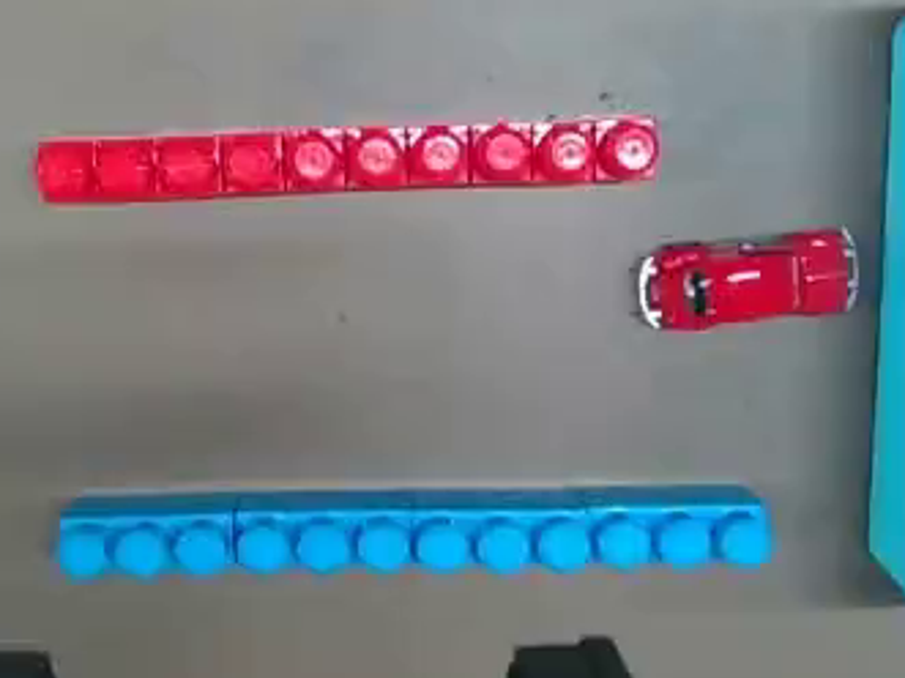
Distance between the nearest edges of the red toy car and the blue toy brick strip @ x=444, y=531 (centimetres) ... 8.6
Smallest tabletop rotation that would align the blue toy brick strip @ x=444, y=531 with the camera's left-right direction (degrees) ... 1
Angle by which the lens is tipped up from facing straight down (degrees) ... 11
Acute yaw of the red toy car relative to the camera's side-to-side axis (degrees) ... 6
